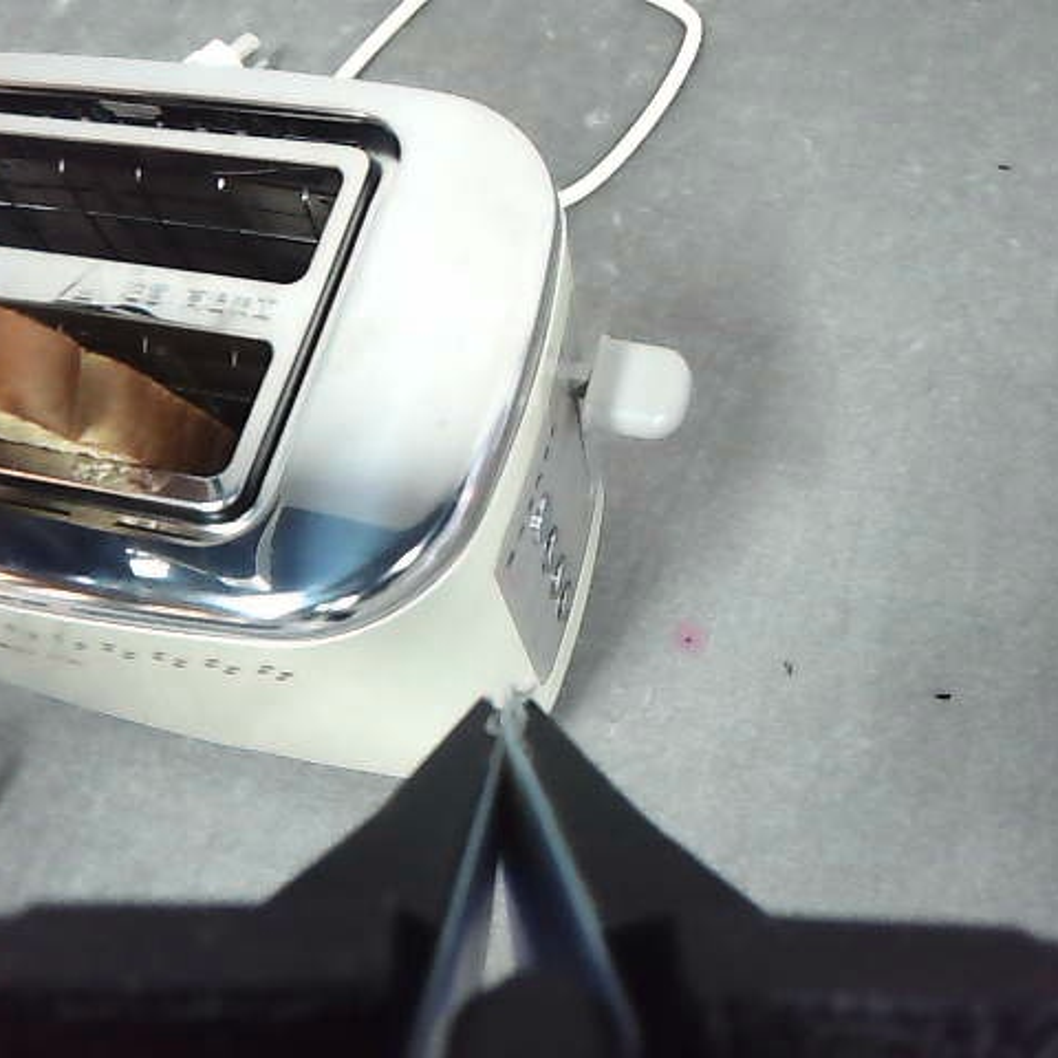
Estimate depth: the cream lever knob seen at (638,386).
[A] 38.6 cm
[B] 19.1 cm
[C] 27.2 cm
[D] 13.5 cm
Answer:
[C]
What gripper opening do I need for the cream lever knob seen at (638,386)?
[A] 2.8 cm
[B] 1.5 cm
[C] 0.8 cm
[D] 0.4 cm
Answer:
[A]
